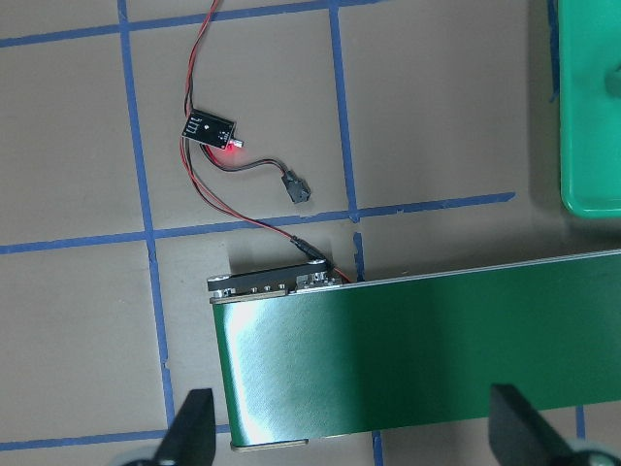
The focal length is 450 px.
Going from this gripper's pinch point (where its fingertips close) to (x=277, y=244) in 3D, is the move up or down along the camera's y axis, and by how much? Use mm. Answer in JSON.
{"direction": "up", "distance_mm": 47}

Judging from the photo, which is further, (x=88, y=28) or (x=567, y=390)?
(x=88, y=28)

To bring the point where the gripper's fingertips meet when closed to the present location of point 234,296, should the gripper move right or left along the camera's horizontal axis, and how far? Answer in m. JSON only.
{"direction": "left", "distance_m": 0.092}

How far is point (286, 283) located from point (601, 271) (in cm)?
31.6

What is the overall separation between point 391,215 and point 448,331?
145mm

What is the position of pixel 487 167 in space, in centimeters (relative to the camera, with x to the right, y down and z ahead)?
(19.9, -7.7, 51.4)

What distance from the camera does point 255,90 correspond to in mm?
514

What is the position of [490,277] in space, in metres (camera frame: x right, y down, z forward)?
(0.176, 0.042, 0.447)

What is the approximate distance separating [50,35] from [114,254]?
262 mm

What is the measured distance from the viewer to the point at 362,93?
1.681 feet

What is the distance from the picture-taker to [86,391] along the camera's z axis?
0.537 m

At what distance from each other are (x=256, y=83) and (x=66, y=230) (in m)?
0.280

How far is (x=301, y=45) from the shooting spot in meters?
0.510

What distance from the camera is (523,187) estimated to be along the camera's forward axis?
1.690 ft

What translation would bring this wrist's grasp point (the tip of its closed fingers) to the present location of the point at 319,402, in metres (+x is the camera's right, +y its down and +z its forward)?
(-0.006, 0.112, 0.295)

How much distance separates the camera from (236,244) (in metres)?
0.523

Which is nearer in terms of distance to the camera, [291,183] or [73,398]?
[291,183]

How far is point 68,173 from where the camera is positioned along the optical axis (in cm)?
52.3

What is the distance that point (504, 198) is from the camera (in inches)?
20.30

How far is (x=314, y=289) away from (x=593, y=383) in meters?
0.295

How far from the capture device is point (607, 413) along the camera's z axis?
0.524 m

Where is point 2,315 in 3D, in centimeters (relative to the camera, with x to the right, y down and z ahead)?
(-37.0, 9.5, 53.4)

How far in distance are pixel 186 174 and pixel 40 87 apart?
0.197m

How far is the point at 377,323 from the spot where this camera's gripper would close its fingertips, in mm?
297
